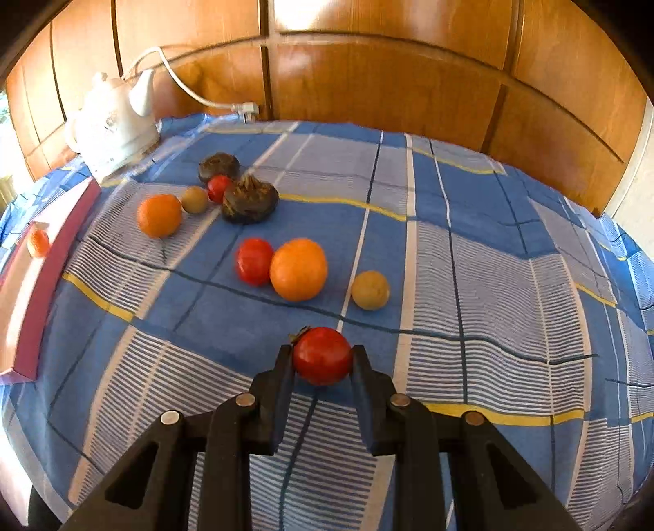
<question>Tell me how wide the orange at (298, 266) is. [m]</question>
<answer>0.034</answer>
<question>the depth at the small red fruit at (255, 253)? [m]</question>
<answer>0.154</answer>
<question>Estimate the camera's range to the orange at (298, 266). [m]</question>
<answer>0.141</answer>
